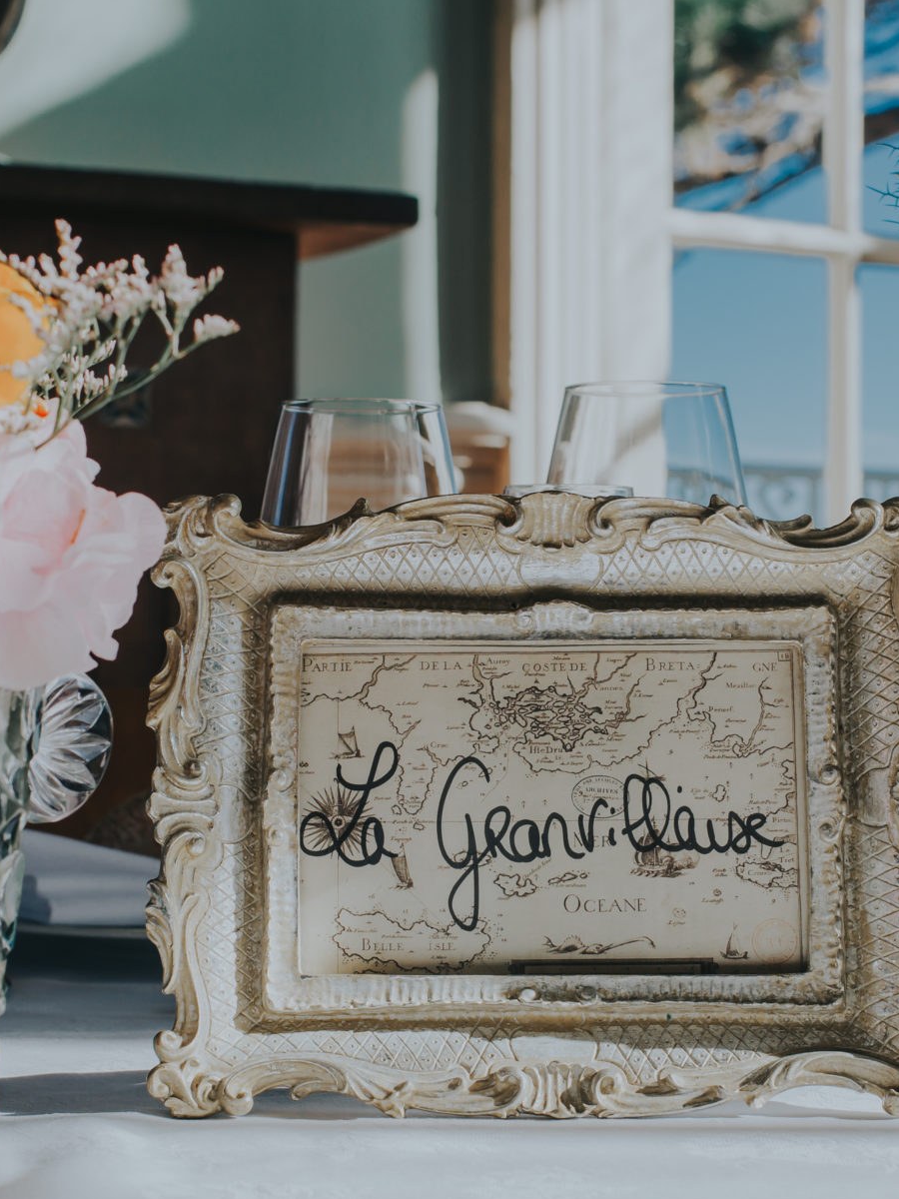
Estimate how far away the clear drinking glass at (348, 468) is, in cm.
69.6
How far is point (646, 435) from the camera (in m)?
0.702
